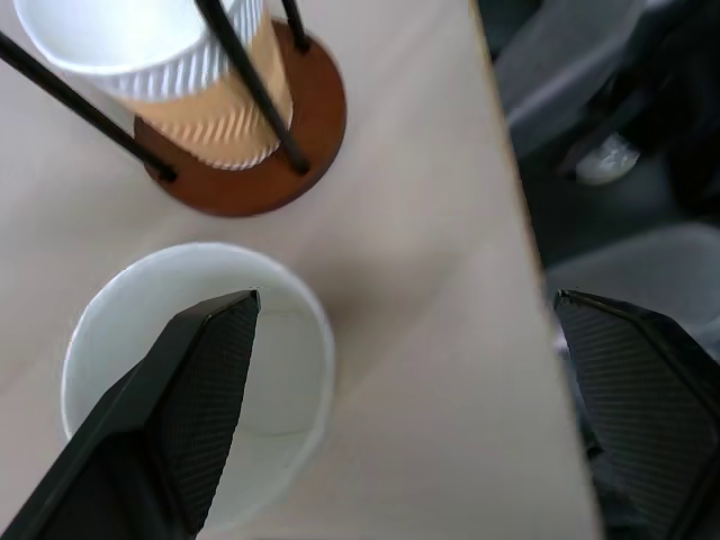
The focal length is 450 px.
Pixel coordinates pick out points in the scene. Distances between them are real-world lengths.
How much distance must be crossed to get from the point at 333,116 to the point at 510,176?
8.7 centimetres

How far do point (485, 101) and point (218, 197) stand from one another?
0.442ft

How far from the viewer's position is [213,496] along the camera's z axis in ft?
0.243

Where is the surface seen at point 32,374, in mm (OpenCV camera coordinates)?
(-156, 49, 208)

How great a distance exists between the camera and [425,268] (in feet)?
0.658

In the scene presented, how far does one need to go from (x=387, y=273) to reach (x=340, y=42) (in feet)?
0.400

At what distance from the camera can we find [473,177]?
0.676 feet

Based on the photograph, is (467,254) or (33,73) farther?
(467,254)

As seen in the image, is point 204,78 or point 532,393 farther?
point 532,393

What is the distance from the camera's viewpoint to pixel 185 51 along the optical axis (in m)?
0.123

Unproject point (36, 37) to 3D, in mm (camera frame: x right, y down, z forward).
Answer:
(-91, -66, 123)

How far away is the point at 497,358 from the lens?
0.627 feet

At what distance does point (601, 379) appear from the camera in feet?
0.281

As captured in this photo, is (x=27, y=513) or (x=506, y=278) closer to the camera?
(x=27, y=513)

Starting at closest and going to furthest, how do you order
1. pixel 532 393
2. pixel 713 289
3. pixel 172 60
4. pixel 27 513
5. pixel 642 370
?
pixel 27 513
pixel 642 370
pixel 172 60
pixel 532 393
pixel 713 289

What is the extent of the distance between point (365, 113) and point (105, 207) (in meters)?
0.137

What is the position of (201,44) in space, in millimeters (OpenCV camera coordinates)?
(-44, -64, 123)

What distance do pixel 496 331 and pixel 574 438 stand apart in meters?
0.054

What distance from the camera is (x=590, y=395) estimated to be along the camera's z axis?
90 mm

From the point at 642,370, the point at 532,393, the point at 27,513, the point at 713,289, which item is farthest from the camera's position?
the point at 713,289

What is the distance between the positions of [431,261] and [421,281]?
10 millimetres

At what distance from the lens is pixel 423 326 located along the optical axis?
0.643ft

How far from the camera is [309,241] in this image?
0.208 m
